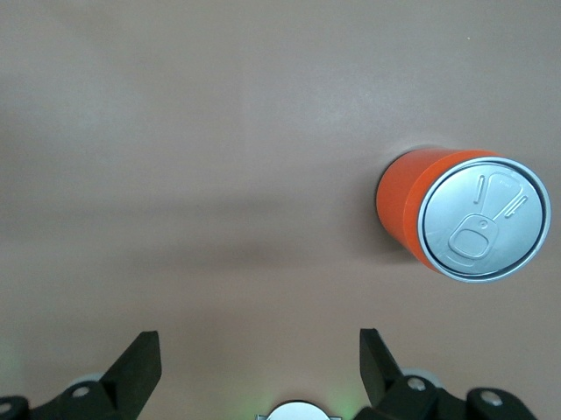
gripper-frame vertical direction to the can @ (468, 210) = up
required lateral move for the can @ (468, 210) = right
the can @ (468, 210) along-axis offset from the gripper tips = 266 millimeters
